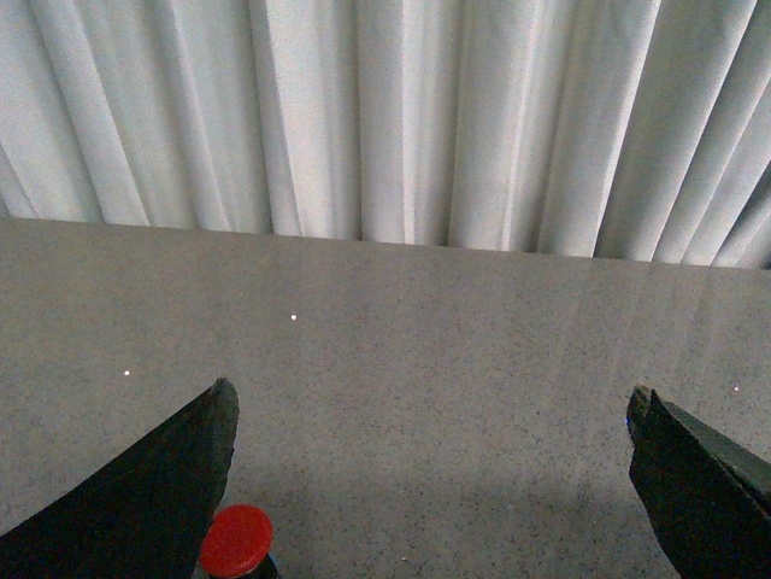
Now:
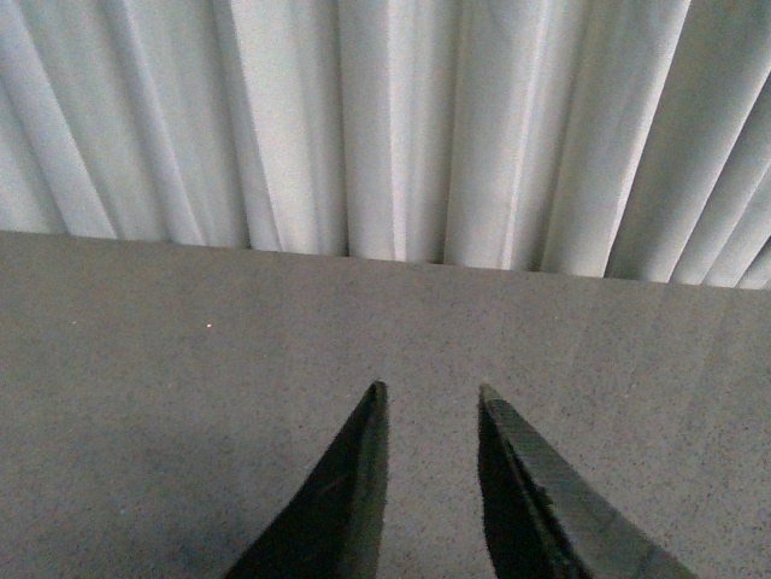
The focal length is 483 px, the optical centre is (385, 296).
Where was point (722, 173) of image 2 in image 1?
[692, 160]
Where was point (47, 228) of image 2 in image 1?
[85, 217]
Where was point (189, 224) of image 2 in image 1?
[217, 212]
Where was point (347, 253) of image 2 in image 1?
[361, 238]
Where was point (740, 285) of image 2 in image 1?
[714, 262]
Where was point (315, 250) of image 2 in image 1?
[331, 235]
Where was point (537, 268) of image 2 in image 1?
[533, 249]
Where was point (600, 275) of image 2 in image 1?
[590, 255]
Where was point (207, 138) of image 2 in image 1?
[237, 132]
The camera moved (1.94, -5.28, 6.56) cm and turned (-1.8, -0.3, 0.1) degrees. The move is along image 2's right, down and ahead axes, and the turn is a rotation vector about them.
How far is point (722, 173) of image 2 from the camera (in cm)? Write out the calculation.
Match in image 1: (692, 160)
Lens distortion: small
Corrected for the turn = (692, 160) rotated by (1.8, 0.3, -0.1) degrees = (698, 142)
Parallax in y = 142 - 173 = -31 px
Pixels from centre = 142 - 296 = -154 px
Depth = (focal length * move down - pixels from centre * move ahead) / parallax = (483 * (-5.28) - (-154) * 6.56) / (-31) = (-2550.24 - (-1010.24)) / (-31) = -1540 / (-31) = 49.7 cm
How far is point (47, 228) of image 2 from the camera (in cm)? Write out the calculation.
Match in image 1: (85, 217)
Lens distortion: small
Corrected for the turn = (85, 217) rotated by (1.8, 0.3, -0.1) degrees = (87, 202)
Parallax in x = 87 - 47 = 40 px
Pixels from centre = 87 - 385 = -298 px
Depth = (focal length * move right - pixels from centre * move ahead) / parallax = (483 * 1.94 - (-298) * 6.56) / 40 = (937.02 - (-1954.88)) / 40 = 2891.9 / 40 = 72.3 cm
